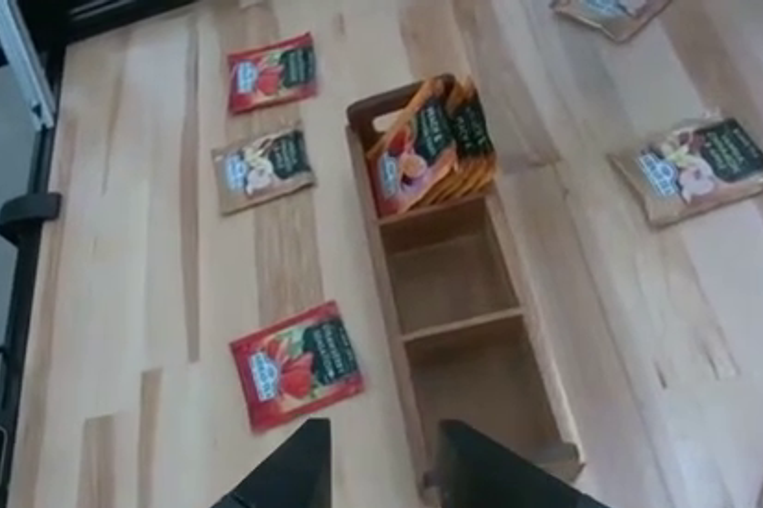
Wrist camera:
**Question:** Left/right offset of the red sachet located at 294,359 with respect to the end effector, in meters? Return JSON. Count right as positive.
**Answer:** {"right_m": -0.031}

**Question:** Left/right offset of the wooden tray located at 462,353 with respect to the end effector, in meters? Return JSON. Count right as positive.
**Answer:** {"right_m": 0.066}

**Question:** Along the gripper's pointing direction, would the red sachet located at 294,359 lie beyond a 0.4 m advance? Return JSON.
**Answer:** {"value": false}

